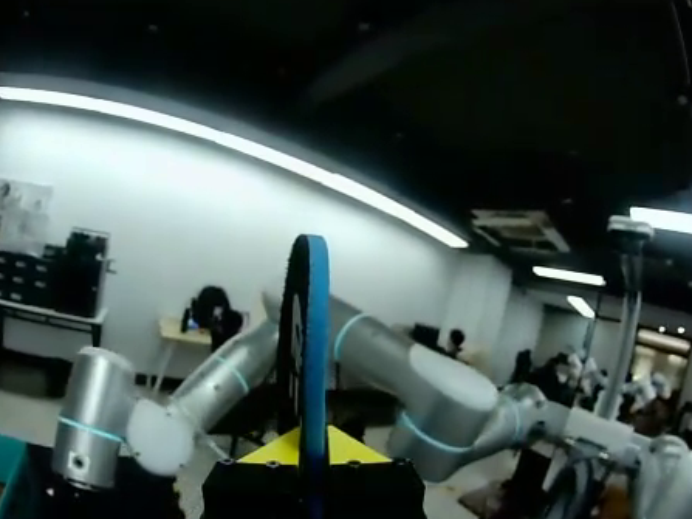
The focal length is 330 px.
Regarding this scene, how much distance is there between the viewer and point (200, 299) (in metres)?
2.828

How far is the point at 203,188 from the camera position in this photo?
2911 millimetres

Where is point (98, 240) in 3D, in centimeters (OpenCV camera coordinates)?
(-193.1, -22.1, 204.3)

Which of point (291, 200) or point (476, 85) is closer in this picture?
point (476, 85)

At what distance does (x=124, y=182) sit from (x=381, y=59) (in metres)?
2.382

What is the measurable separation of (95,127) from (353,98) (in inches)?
101.28

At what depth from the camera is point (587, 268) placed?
12.852 feet

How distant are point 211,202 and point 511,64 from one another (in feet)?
9.600

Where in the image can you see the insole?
[308,392]

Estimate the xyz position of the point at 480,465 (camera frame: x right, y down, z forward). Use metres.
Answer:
(1.484, 2.084, 2.729)

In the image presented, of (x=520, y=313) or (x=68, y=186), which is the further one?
(x=520, y=313)

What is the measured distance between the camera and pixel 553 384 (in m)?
3.985

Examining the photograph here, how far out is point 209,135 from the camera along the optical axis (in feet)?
8.339

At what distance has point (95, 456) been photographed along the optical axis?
0.253 metres

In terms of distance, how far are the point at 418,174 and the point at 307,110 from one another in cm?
180.5

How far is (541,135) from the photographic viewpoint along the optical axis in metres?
2.666

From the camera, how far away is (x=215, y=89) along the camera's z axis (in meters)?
2.617

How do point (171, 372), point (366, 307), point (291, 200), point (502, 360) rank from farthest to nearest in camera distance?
point (502, 360) > point (366, 307) > point (291, 200) > point (171, 372)
